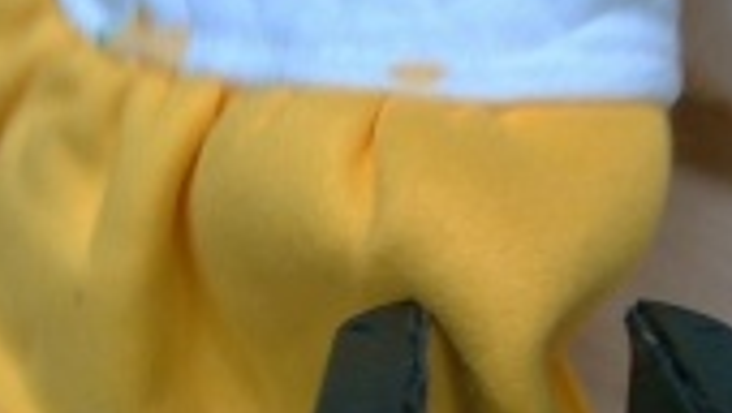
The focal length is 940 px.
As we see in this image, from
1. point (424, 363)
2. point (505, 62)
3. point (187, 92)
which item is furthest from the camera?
point (187, 92)

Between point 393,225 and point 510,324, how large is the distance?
1.7 cm

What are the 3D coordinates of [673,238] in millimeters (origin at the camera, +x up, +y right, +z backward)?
(-6, 58, -171)

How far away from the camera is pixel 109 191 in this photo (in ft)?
0.44

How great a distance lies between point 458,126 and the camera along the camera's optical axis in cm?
11.1

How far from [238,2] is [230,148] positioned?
1.32 inches

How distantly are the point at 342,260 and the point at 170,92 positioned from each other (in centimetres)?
5.1

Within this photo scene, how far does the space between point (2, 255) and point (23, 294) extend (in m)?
0.01

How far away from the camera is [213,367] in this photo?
13.4 centimetres

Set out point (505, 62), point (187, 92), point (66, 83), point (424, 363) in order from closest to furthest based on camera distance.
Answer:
point (424, 363), point (505, 62), point (187, 92), point (66, 83)

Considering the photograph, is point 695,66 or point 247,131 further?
point 695,66

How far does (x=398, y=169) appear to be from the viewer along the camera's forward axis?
0.10 metres

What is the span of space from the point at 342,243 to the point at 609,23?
4.4 cm

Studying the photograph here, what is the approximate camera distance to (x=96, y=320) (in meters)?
0.13

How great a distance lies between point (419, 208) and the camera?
97 millimetres

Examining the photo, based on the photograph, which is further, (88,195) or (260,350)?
(88,195)

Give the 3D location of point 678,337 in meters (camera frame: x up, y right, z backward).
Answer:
(-0.013, 0.030, -0.087)

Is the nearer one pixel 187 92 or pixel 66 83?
pixel 187 92

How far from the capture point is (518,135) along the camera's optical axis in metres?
0.11

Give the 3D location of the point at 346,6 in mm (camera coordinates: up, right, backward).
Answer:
(27, -2, -132)

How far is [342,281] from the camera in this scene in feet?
0.34

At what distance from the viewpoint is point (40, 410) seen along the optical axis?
0.534 ft

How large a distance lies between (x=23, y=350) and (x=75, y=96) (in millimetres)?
44
